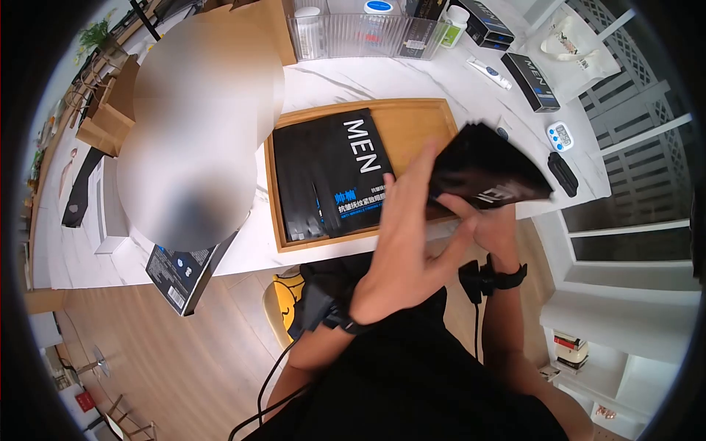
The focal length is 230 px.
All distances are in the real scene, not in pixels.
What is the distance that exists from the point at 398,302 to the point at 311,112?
0.867 feet

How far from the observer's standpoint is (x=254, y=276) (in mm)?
1059

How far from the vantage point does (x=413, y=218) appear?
0.627 feet

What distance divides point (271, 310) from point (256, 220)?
15.63 inches

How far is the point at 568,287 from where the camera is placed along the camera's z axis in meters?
1.14

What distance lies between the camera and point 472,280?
284 millimetres

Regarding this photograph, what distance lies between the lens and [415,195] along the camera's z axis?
0.19 metres

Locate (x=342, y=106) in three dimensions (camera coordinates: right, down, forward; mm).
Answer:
(-30, -169, 285)

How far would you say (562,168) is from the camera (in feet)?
1.08

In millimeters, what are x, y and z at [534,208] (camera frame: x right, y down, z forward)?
(322, -36, 338)

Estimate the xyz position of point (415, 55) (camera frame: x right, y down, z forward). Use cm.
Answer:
(9.4, -31.3, 31.5)

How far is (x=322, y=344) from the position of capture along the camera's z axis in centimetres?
28.0

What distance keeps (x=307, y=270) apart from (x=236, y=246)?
0.28m

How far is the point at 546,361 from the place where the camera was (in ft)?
3.36

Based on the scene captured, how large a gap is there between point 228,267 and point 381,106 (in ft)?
1.04

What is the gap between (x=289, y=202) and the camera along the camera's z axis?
272 millimetres
